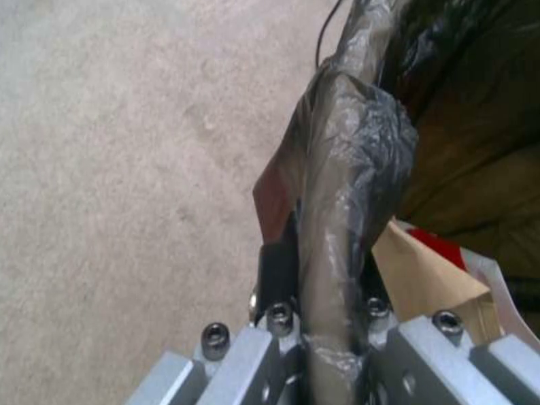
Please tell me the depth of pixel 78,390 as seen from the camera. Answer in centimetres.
42.5
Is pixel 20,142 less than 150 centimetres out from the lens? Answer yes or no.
Yes.
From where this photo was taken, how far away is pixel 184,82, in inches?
27.4
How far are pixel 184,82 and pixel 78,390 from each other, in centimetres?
46.1
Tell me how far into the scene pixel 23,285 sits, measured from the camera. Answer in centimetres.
50.2
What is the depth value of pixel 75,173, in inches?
23.6
